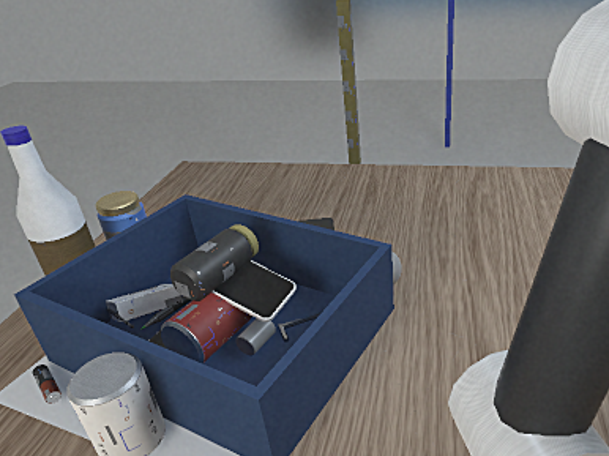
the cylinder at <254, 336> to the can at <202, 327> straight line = 0.072 metres.
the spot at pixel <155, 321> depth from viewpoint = 0.812 metres.
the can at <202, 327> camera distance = 0.692 metres.
